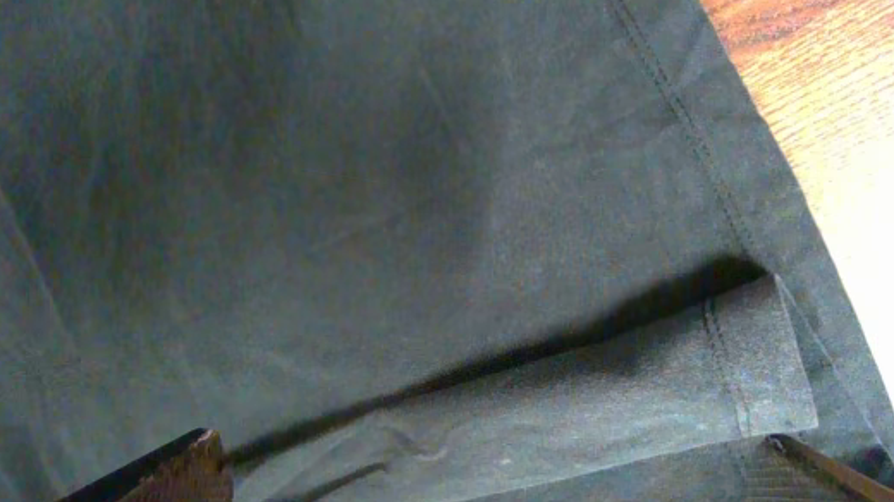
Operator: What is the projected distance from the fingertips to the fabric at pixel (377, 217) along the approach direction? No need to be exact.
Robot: 15 cm.
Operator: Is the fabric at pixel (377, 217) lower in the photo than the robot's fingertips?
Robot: No.
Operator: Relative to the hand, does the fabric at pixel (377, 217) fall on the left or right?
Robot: Left.
